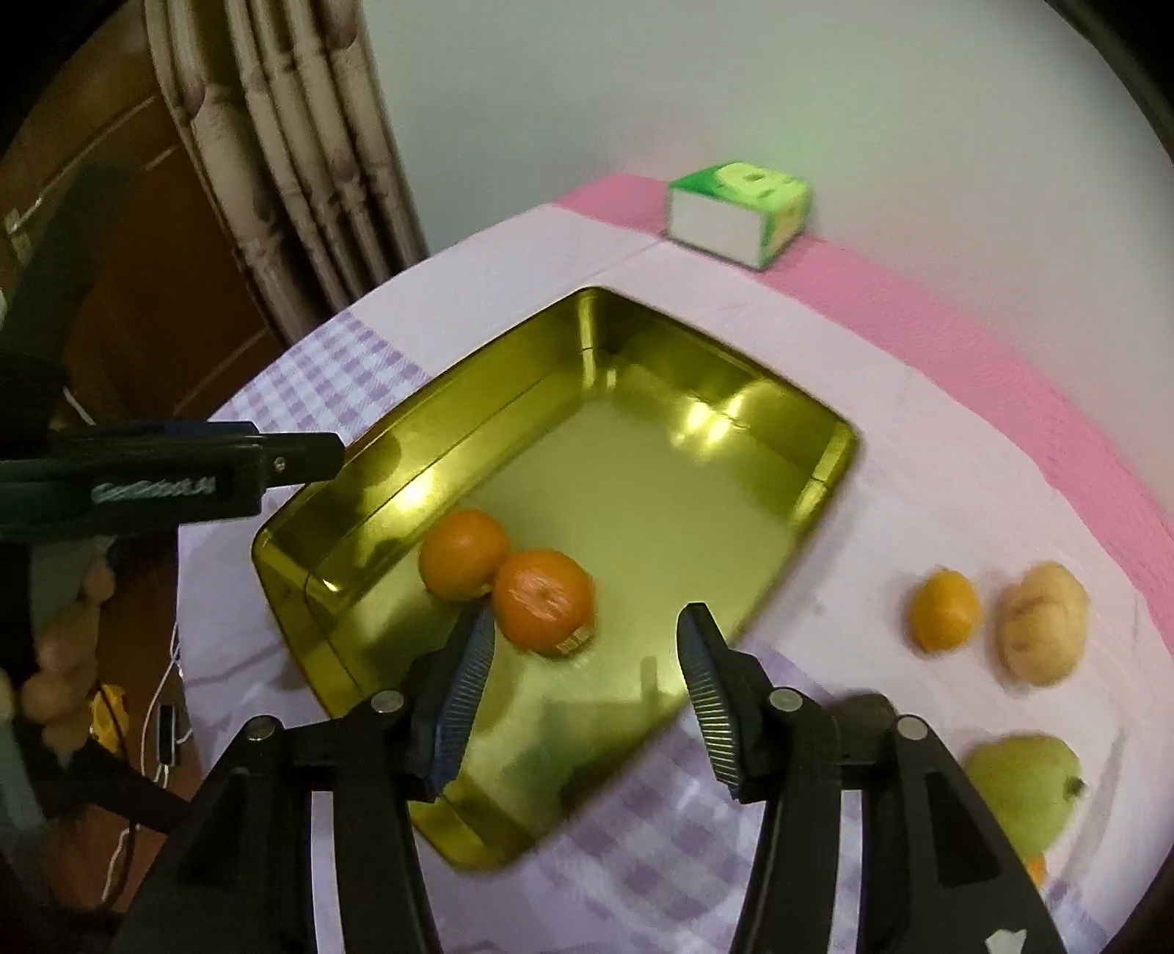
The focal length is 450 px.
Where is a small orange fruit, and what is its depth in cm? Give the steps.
Location: (462, 551)
Edge pixels: (439, 596), (484, 513)
Span in pixels = sqrt((484 - 439)**2 + (596 - 513)**2) = 94 px
Actual span ~ 4.0 cm
Distance from the camera = focal length * actual span / span in pixels = 450 * 4.0 / 94 = 19.1 cm
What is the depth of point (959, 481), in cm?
21.0
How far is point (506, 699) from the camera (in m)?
0.175
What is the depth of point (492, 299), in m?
0.322
